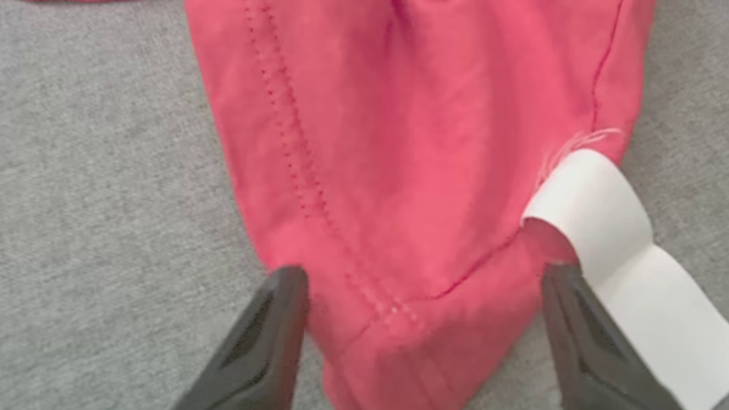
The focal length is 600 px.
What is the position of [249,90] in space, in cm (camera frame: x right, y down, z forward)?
(-2.3, -2.3, 12.5)

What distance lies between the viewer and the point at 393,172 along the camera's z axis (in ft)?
0.43

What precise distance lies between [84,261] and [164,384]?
36mm

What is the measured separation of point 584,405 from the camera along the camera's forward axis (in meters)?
0.08

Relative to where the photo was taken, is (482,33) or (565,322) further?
(482,33)

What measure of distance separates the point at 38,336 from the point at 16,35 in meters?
0.10

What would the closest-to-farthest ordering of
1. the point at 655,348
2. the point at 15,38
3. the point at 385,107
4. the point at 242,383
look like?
the point at 242,383
the point at 655,348
the point at 385,107
the point at 15,38

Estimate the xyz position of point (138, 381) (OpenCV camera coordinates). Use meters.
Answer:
(-0.045, 0.035, 0.121)

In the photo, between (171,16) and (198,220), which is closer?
(198,220)

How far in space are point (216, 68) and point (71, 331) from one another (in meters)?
0.06

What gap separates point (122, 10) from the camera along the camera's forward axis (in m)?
0.19

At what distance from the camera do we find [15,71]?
17.5 cm

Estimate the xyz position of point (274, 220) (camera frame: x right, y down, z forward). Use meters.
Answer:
(-0.018, 0.003, 0.119)

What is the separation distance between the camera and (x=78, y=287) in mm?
133

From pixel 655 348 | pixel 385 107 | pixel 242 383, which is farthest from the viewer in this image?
pixel 385 107

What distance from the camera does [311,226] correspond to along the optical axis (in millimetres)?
117

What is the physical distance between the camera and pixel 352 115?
0.13 meters

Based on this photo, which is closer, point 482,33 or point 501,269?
point 501,269

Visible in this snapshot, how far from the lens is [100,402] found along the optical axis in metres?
0.12

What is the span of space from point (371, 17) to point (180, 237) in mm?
68

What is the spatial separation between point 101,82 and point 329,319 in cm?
10.4

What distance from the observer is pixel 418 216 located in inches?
4.88

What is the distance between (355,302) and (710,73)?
119 millimetres
